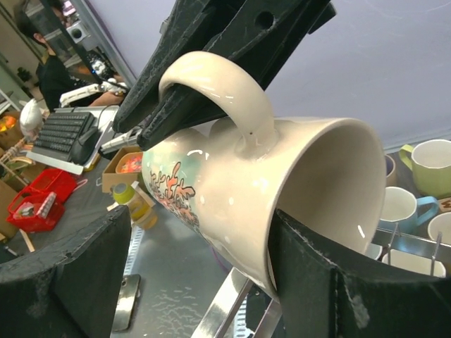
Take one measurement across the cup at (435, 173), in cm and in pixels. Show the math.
Actual size ≈ 12.3 cm
Endpoints: (428, 140), (440, 198)
Apparent size = √((440 - 428)² + (198 - 140)²) = 59 px
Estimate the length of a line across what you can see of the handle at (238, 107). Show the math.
Actual size ≈ 5.1 cm
Endpoints: (172, 64), (276, 132)
Apparent size = √((276 - 172)² + (132 - 64)²) = 124 px
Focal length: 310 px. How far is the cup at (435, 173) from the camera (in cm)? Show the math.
Distance = focal length × actual size / apparent size = 310 × 12.3 / 59 = 64.6 cm
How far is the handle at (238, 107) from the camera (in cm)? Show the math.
Distance = focal length × actual size / apparent size = 310 × 5.1 / 124 = 12.8 cm
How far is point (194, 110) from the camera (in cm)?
16.5
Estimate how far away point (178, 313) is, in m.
0.719
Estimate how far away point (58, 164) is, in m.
0.775
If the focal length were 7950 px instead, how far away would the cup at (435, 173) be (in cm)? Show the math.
Distance = focal length × actual size / apparent size = 7950 × 12.3 / 59 = 1657.4 cm
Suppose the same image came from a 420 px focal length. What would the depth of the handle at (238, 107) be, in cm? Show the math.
Distance = focal length × actual size / apparent size = 420 × 5.1 / 124 = 17.3 cm
